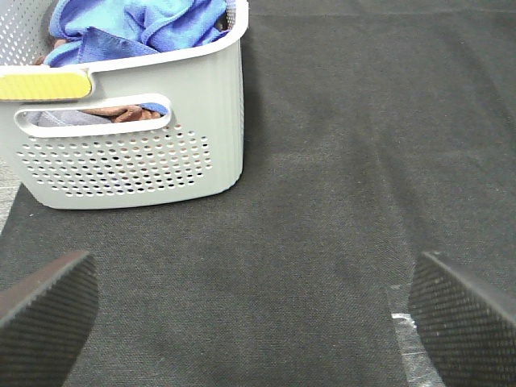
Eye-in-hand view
(1) Looking from the gripper camera, is the pale grey perforated basket at (183, 155) or the towel at (101, 32) the one closer to the fingertips?
Solution: the pale grey perforated basket
(2) Taking the yellow strip at (43, 86) as the reference, is the towel at (101, 32) closer or farther from the camera's point of view?
Solution: farther
(3) If the gripper heads right from where it is now, is it moving away from the yellow strip at (43, 86)? True or false?
Solution: true
